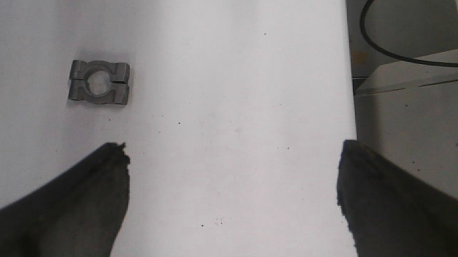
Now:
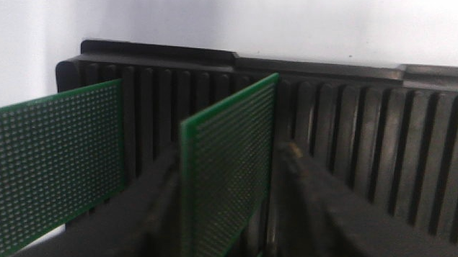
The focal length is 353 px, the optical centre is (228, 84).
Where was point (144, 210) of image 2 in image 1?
on the gripper
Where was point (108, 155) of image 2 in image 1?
out of view
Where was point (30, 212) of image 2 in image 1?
out of view
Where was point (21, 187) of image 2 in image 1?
out of view
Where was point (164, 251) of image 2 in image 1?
on the gripper
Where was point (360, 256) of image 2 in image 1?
on the gripper
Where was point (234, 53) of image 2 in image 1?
out of view
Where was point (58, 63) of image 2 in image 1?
out of view
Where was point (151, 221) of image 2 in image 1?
on the gripper
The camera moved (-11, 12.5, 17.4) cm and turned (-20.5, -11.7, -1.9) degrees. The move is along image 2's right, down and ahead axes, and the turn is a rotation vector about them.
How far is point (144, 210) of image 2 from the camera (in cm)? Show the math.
In image 1: it moves with the camera, so can't triangulate
Estimated depth: about 7.2 cm
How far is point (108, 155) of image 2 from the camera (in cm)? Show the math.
In image 1: out of view, so can't triangulate
Estimated depth: about 17.3 cm
